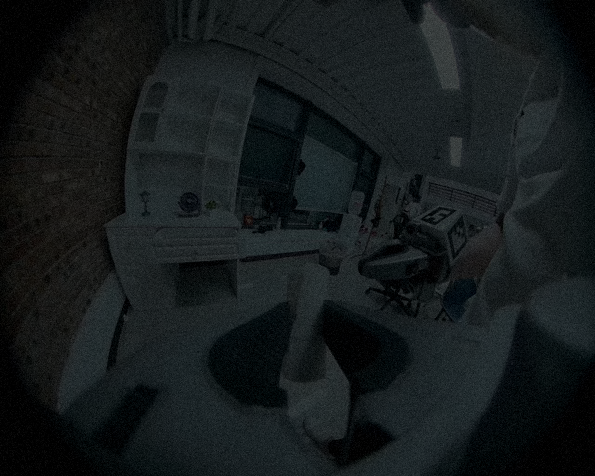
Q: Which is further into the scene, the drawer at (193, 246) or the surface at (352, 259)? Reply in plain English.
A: It's the surface at (352, 259).
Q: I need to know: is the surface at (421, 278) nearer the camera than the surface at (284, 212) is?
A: yes
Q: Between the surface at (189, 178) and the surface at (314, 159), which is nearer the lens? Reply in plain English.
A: the surface at (189, 178)
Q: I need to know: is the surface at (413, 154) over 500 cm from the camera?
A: no
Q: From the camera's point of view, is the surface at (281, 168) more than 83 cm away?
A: yes
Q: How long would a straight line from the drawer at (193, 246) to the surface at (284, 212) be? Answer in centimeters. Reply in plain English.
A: I get 164 cm.
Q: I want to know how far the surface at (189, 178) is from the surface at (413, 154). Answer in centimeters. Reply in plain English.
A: Best guess: 463 cm.
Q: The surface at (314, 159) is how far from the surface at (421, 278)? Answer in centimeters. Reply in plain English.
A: Looks like 249 cm.
